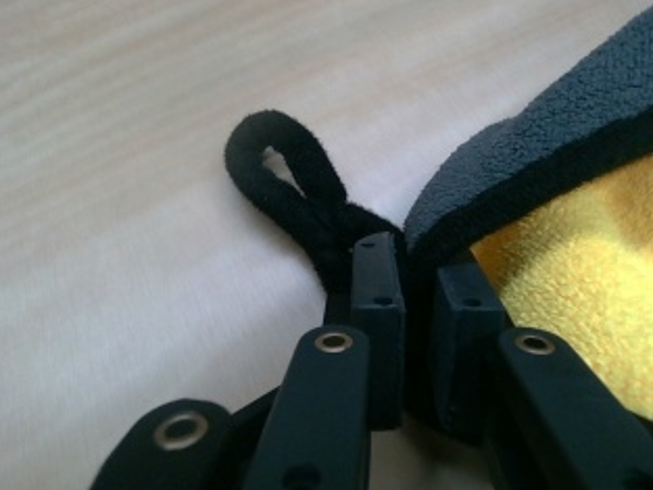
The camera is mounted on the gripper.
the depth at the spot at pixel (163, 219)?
About 13.0 cm.
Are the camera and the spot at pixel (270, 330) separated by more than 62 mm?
Yes.
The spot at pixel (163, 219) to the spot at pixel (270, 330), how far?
About 4.5 cm.
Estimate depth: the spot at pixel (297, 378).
About 6.2 cm.
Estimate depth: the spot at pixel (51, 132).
About 14.5 cm.
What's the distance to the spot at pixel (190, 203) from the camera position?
About 13.3 cm.
